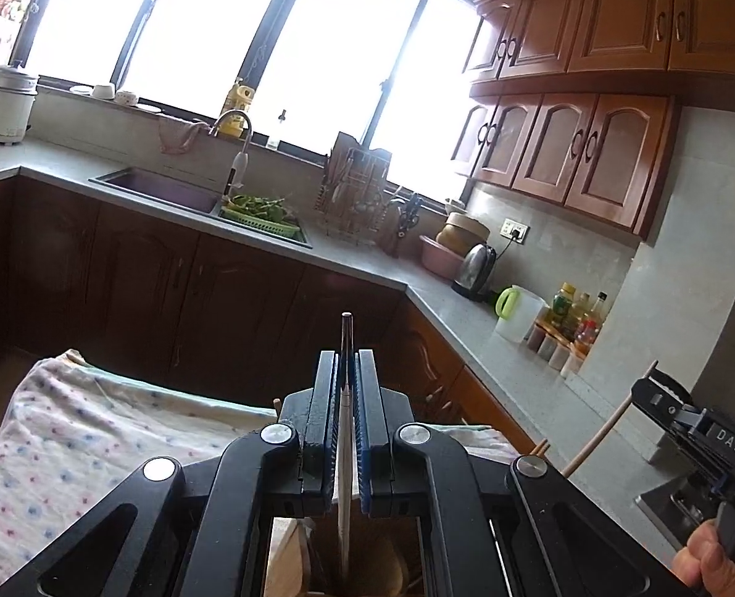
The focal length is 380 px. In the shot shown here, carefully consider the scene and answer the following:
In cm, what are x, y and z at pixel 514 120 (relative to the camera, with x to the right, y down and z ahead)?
(63.2, -72.7, 139.1)

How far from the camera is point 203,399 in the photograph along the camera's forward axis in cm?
47.4

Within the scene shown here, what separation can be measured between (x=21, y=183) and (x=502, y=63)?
187.4 cm

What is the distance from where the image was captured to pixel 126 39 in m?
1.252

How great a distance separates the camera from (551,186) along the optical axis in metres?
1.145

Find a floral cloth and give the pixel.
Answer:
(71, 446)

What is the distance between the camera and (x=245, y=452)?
0.073 m

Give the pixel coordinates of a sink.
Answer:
(157, 187)

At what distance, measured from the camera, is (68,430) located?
31.0 cm

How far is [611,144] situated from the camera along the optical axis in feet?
3.040

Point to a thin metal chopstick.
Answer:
[344,452]

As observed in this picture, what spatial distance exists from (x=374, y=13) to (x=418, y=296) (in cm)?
149.5

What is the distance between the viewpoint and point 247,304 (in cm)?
121.6

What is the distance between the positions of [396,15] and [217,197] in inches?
53.01

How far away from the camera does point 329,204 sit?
1.547 m

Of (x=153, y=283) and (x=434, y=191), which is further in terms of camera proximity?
(x=434, y=191)

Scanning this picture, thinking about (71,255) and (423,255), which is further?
(423,255)

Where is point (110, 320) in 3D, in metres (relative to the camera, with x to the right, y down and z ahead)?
(-0.875, 0.093, 1.096)

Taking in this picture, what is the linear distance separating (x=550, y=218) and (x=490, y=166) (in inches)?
13.72

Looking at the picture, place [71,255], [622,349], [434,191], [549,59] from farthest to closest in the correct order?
[434,191]
[549,59]
[71,255]
[622,349]
